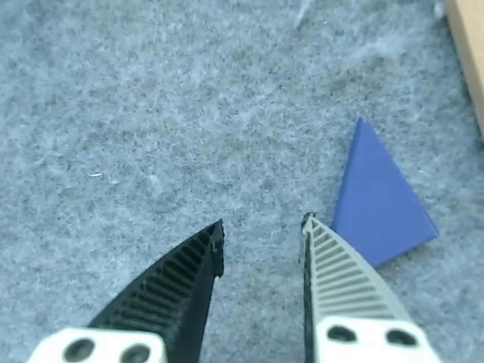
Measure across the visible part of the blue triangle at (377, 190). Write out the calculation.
Real size ≈ 2.7 cm
Edges: (333, 219), (402, 174)
Size in pixels = √((402 − 333)² + (219 − 174)²) = 82 px
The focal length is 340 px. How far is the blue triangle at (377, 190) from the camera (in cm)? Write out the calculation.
Depth = focal length × real size ÷ size in pixels = 340 × 2.7 ÷ 82 = 11.2 cm
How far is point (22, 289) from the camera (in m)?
0.157
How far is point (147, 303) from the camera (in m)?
0.086
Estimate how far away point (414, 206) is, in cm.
11.4
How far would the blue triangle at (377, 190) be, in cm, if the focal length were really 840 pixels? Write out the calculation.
Depth = focal length × real size ÷ size in pixels = 840 × 2.7 ÷ 82 = 27.7 cm
